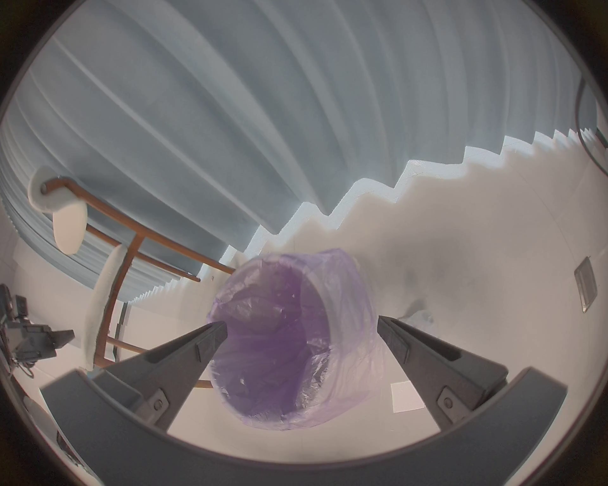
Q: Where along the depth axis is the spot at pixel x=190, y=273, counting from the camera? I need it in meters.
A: Approx. 0.740 meters.
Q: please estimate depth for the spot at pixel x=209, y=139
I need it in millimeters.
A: Approx. 318 millimeters.
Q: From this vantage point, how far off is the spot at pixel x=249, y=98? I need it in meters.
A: Approx. 0.238 meters.
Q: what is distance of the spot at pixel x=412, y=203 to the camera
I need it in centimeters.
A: Approx. 40.7 centimeters.
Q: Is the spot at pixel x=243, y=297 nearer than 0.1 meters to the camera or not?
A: No.
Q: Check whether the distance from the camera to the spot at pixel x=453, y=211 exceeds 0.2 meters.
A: Yes.
